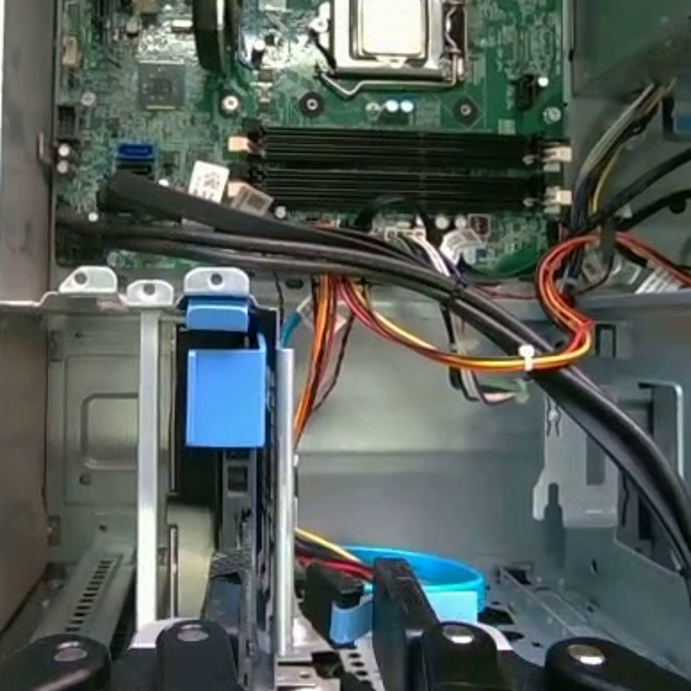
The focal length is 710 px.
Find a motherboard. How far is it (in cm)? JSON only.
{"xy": [291, 45], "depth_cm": 33.8}
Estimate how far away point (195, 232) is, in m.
0.263
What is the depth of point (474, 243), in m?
0.326
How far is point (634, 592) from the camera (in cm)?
28.9
